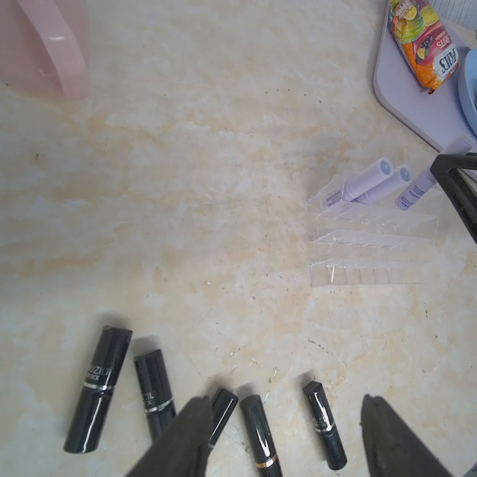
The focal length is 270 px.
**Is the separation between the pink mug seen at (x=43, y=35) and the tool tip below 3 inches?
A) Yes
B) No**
B

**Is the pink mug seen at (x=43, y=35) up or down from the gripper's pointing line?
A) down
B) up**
B

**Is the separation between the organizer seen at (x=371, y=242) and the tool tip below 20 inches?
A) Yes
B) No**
A

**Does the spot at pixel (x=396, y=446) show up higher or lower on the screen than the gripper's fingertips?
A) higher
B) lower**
B

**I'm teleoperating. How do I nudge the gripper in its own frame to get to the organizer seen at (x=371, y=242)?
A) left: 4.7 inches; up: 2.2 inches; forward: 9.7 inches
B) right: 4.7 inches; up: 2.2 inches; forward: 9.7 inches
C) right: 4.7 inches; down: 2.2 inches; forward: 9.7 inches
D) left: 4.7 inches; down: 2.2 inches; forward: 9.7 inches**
C

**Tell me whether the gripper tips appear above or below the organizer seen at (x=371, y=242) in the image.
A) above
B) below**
B

